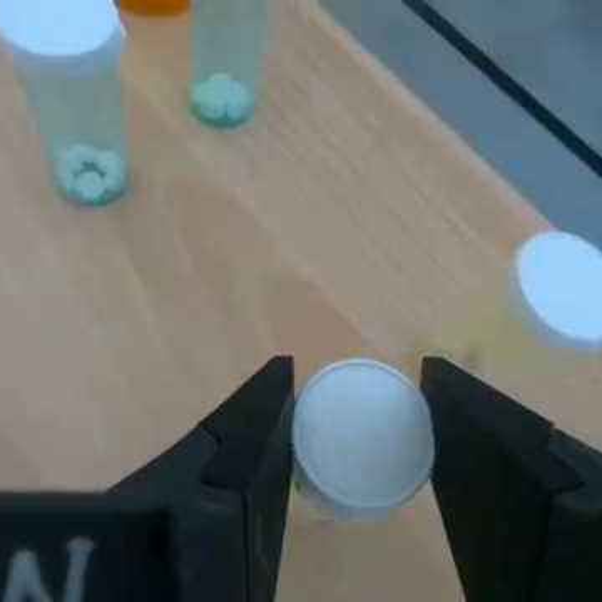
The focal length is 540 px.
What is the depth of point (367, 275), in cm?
17.8
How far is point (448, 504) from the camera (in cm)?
8.9
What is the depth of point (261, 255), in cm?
17.3
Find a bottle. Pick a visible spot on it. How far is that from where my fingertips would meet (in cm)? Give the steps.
Where the fingertips would meet: pixel (358, 384), depth ≈ 10.9 cm
Bottle: pixel (219, 32), depth ≈ 16.0 cm
Forward = object depth − fingertip depth = 16.0 − 10.9 = 5.1 cm
Right of the fingertips ≈ -3.6 cm
Down from the fingertips ≈ -9.6 cm
Distance = √(forward² + right² + down²) = √(5.1² + (-3.6)² + (-9.6)²) = 11.5 cm
